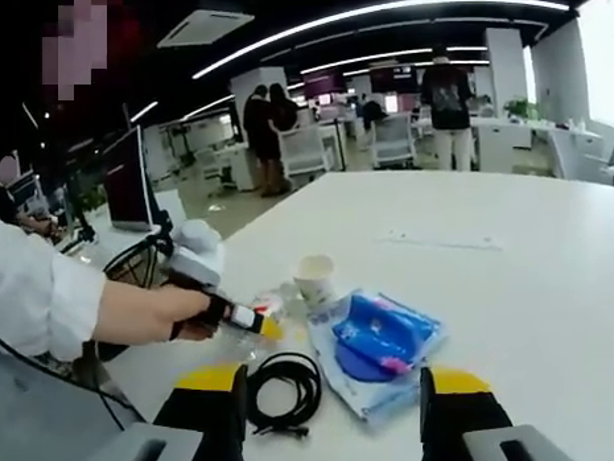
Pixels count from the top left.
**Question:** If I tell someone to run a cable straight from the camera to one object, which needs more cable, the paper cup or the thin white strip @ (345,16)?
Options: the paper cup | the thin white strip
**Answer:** the thin white strip

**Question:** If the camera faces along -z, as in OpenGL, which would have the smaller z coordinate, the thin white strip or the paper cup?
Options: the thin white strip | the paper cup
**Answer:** the thin white strip

